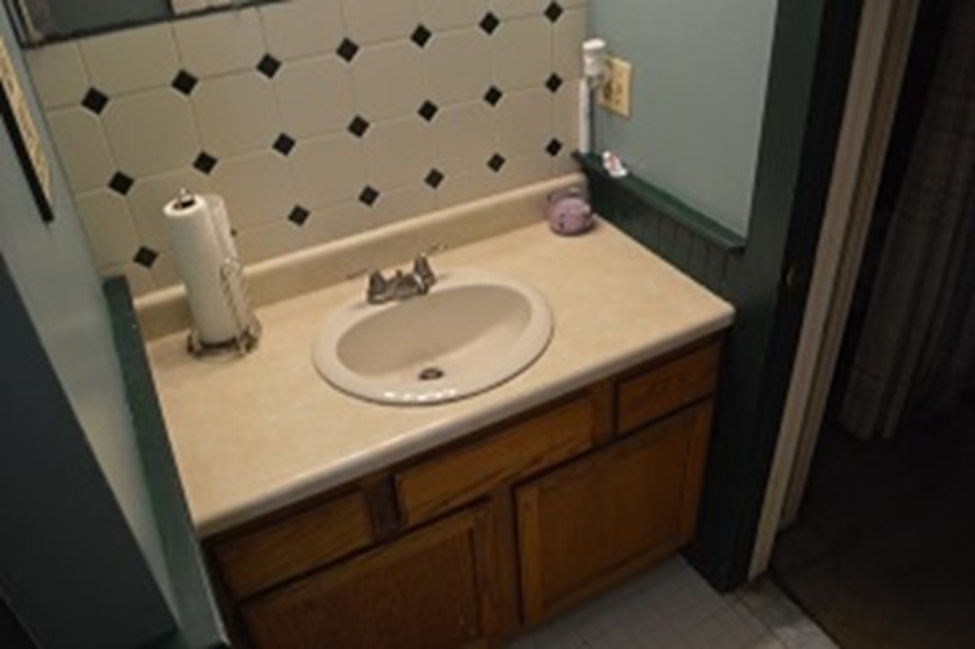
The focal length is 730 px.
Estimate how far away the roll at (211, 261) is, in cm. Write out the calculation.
Endpoints: (195, 193), (225, 346)
True size: about 30.0 cm
Size in pixels = sqrt((225 - 195)^2 + (346 - 193)^2) = 156 px
Distance = focal length * true size / size in pixels = 730 * 30.0 / 156 = 140.4 cm
